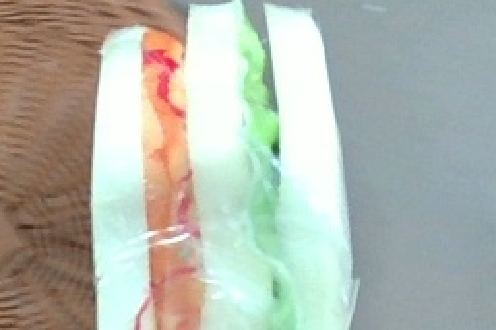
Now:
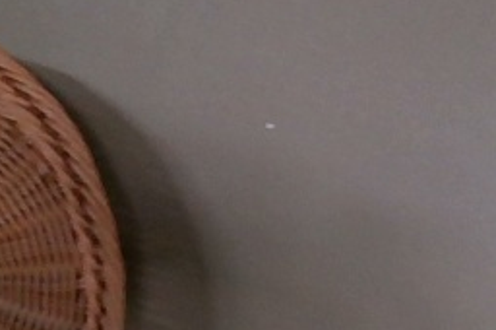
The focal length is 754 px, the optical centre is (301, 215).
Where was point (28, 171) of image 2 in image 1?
hidden
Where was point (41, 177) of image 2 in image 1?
hidden
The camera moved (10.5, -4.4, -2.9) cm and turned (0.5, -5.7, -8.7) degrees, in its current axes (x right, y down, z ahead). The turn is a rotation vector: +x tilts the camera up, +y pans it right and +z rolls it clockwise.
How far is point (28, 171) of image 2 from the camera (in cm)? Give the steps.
In image 1: hidden, so can't triangulate
Depth ≈ 41.2 cm
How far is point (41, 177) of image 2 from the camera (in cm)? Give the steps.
In image 1: hidden, so can't triangulate
Depth ≈ 41.0 cm
